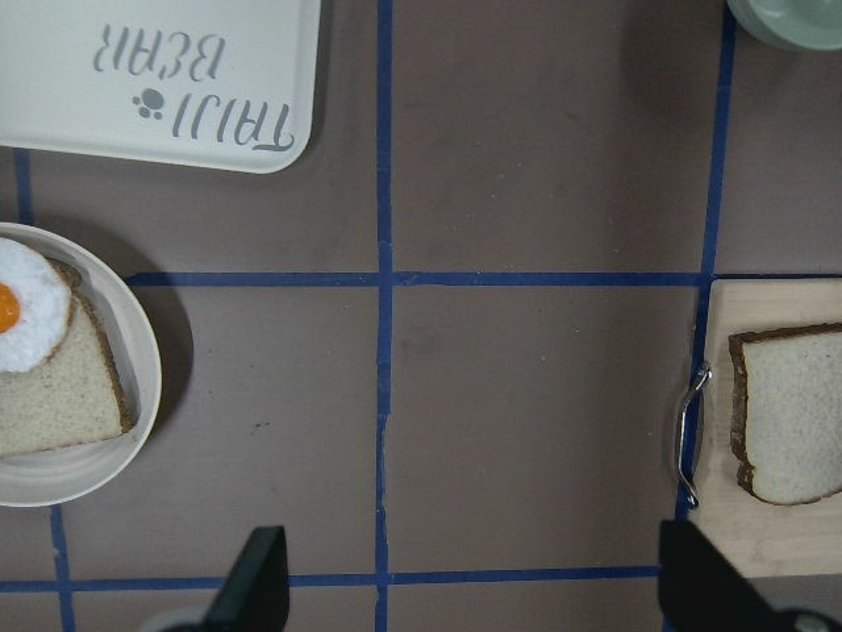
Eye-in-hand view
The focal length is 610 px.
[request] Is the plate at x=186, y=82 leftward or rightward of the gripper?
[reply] Left.
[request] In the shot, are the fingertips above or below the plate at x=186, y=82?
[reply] Below.
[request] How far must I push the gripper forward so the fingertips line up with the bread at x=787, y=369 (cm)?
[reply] ~28 cm.
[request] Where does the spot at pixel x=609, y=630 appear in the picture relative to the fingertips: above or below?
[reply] Below.
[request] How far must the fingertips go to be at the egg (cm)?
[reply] ~37 cm.
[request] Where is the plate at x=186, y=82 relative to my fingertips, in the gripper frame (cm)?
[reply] 17 cm left; 18 cm up; 27 cm forward.
